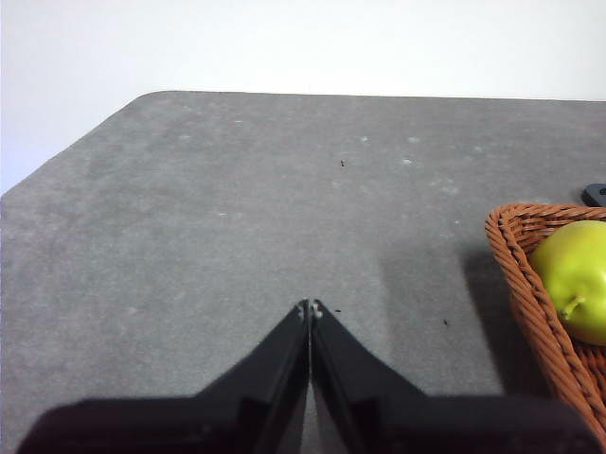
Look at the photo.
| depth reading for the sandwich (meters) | No sandwich visible |
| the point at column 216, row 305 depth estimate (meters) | 0.307 |
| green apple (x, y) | column 577, row 279 |
